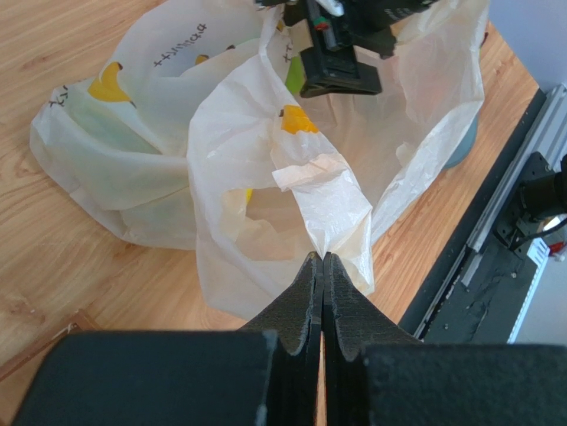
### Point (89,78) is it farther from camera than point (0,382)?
Yes.

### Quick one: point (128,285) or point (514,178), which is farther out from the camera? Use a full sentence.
Of point (514,178) and point (128,285), the more distant from the viewpoint is point (514,178).

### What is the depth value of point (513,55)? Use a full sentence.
From where the picture was taken, point (513,55) is about 65.8 centimetres away.

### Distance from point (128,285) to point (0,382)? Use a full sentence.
The distance of point (0,382) from point (128,285) is about 10.6 centimetres.

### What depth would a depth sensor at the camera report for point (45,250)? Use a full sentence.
The estimated depth of point (45,250) from the camera is 33.4 centimetres.

